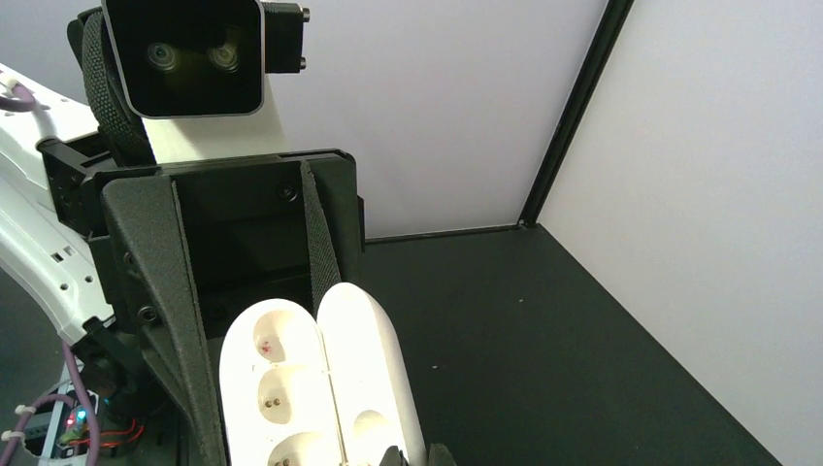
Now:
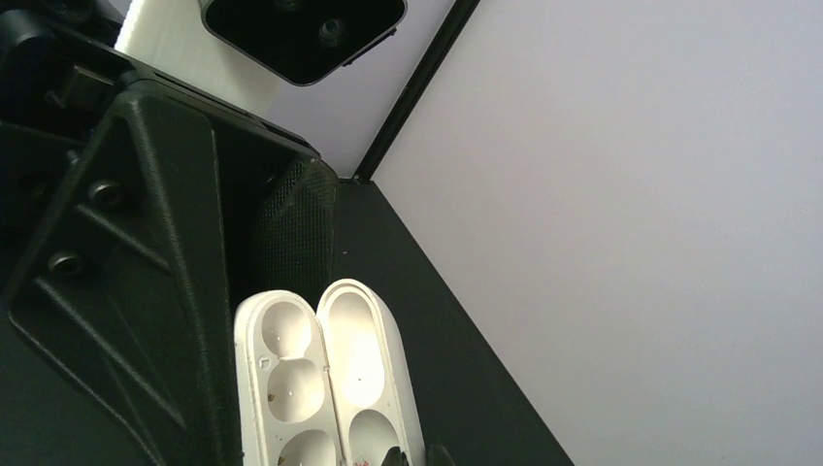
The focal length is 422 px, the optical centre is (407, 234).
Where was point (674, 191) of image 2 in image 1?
out of view
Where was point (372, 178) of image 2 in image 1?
[537, 220]
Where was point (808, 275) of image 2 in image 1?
out of view
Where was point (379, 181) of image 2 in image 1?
[546, 222]
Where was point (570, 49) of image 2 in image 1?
[752, 34]
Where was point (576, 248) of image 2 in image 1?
[817, 266]
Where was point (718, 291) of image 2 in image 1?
out of view
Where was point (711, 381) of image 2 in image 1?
out of view
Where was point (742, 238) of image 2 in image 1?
out of view
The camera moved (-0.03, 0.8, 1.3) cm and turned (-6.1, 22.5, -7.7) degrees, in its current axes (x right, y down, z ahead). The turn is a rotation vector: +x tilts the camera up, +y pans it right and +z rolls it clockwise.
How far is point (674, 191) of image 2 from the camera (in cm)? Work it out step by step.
Match in image 1: out of view, so can't triangulate
Depth ≈ 57.4 cm
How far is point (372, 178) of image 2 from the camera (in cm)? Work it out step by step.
Match in image 1: (537, 220)
Lens distortion: small
Without the rotation = (537, 220) rotated by (6.1, -22.5, 7.7) degrees = (372, 182)
Disparity in y = 182 - 178 = 4 px, too small to triangulate
Depth ≈ 102.1 cm
